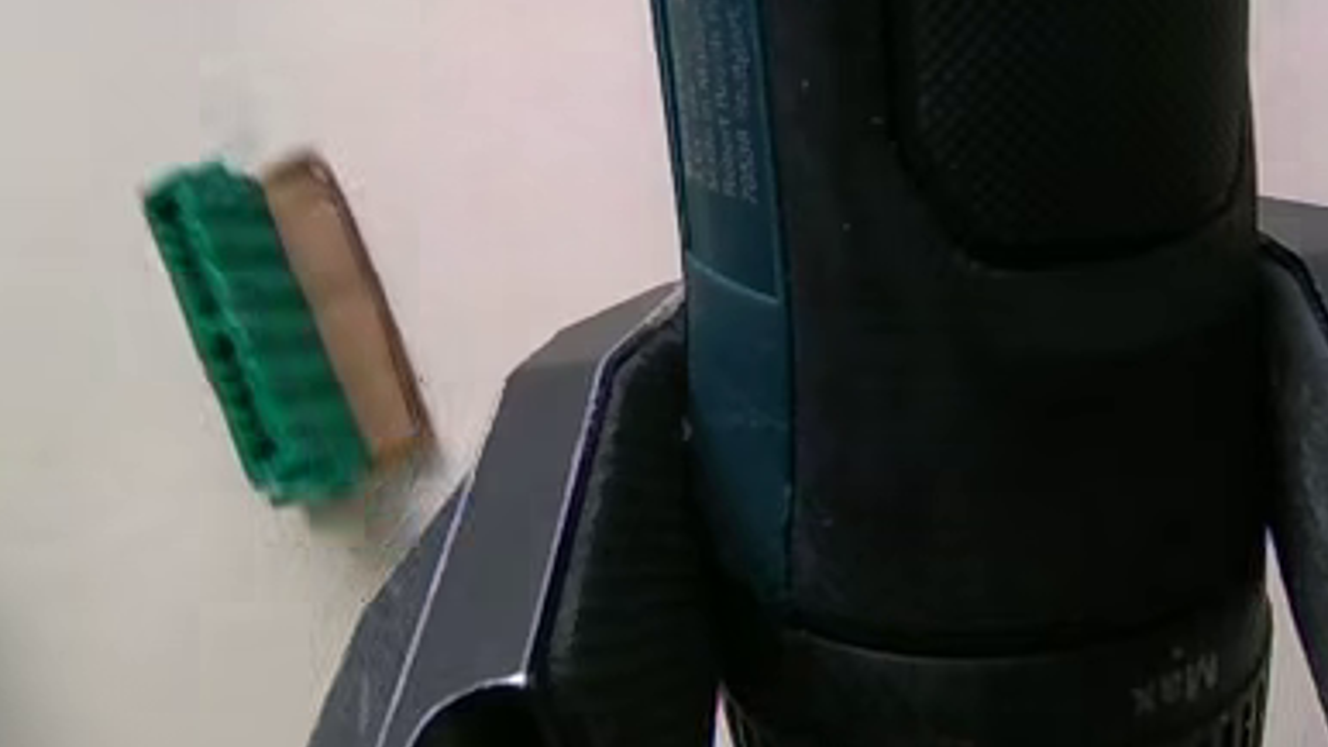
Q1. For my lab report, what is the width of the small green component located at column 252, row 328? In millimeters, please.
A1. 16

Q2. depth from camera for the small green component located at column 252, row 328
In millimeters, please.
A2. 185

